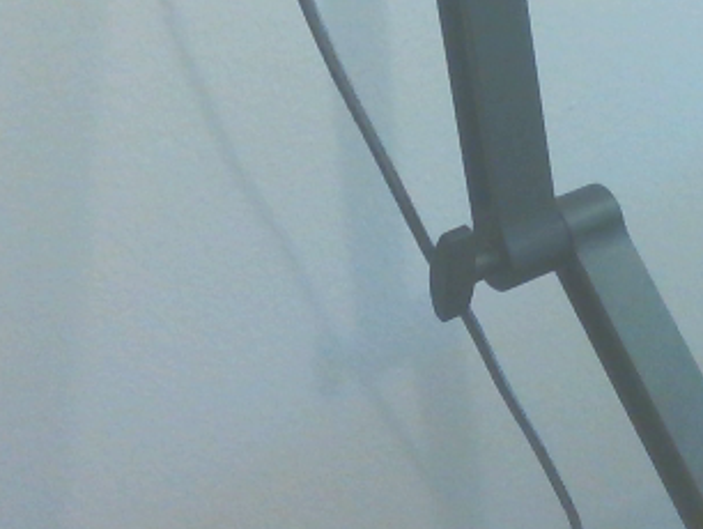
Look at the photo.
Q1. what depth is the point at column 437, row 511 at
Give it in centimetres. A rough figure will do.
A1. 89 centimetres

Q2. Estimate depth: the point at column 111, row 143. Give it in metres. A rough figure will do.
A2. 0.67 metres

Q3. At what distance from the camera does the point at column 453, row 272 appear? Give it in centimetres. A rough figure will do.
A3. 61 centimetres

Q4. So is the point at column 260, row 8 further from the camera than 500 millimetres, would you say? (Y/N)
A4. Y

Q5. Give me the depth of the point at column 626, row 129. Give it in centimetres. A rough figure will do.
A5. 83 centimetres

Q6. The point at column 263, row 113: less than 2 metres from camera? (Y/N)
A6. Y

